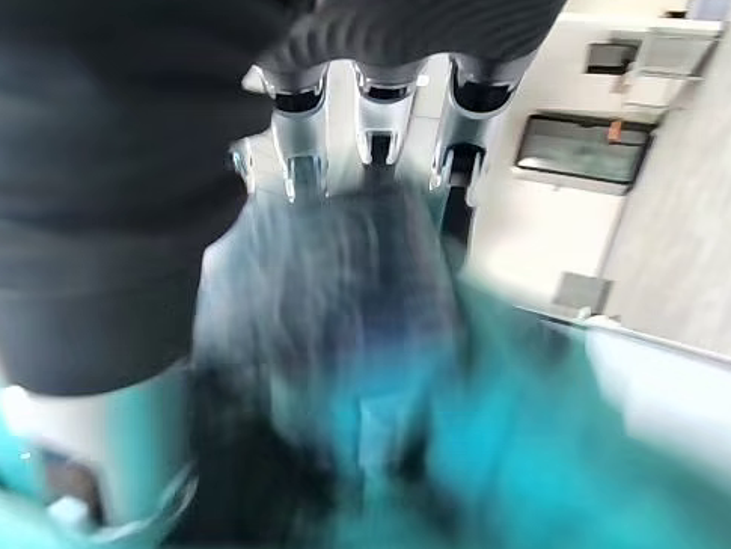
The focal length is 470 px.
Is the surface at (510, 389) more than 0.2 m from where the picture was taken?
no
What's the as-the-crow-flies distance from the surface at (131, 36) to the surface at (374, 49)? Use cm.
7.0 cm
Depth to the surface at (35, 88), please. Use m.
0.048 m
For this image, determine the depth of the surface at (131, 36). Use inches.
2.0 in
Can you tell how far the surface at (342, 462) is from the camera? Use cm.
11.5 cm
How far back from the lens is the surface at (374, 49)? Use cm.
11.1 cm
